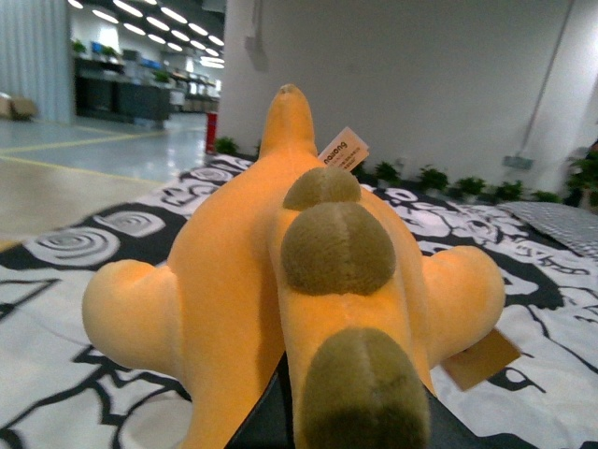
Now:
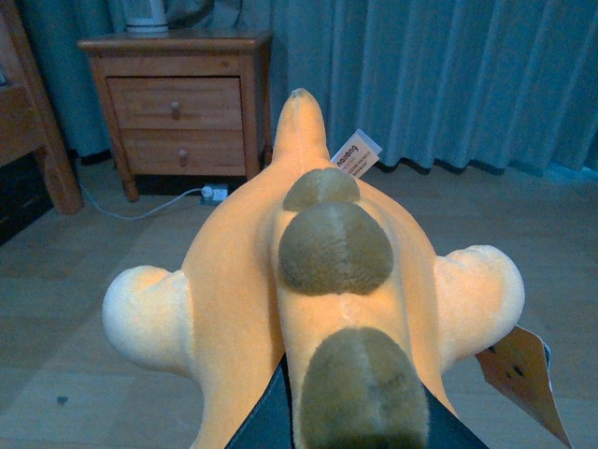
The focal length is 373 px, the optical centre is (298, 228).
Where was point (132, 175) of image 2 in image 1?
hidden
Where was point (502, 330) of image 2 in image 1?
moved
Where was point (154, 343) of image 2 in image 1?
moved
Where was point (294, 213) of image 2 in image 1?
moved
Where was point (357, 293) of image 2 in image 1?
moved
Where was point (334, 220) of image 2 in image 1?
moved
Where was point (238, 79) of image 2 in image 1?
hidden
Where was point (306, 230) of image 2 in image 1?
moved
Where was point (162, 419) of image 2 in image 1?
out of view
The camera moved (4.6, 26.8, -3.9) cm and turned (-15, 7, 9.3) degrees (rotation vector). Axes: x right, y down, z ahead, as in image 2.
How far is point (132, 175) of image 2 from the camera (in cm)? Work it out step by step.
Same point in image 1: hidden, so can't triangulate
Depth: about 122.0 cm
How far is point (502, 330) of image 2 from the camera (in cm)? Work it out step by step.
Same point in image 1: it moved, so can't triangulate
Depth: about 15.3 cm
